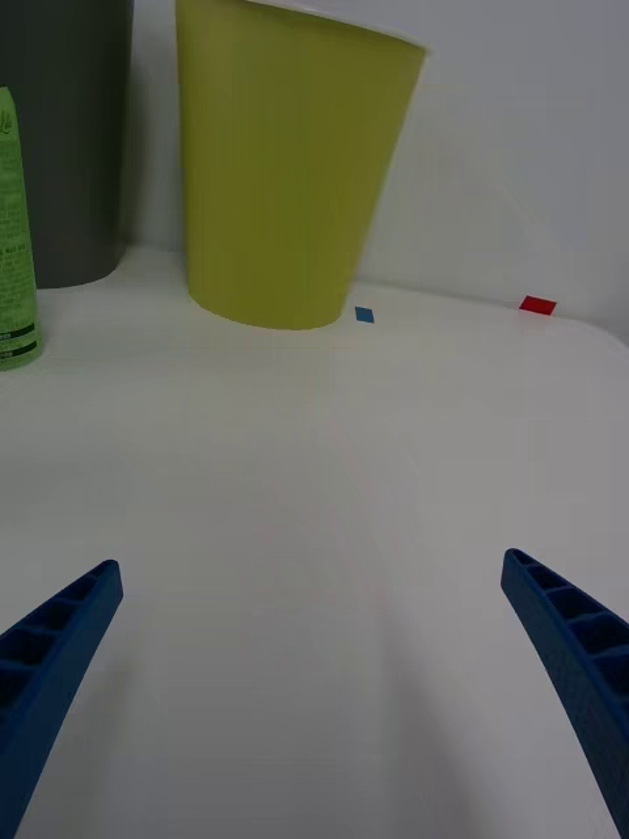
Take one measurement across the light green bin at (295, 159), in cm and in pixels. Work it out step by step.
Physical size ≈ 23.2 cm
Edges: (218, 315), (305, 11)
Apparent size = √((305 - 218)² + (315 - 11)²) = 316 px
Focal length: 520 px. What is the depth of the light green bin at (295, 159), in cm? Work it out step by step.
Depth = focal length · physical size / apparent size = 520 · 23.2 / 316 = 38.2 cm
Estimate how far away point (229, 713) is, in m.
0.19
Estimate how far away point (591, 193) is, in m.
0.57
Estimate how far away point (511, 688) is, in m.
0.21
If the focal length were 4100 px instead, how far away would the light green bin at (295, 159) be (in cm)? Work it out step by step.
Depth = focal length · physical size / apparent size = 4100 · 23.2 / 316 = 301.0 cm
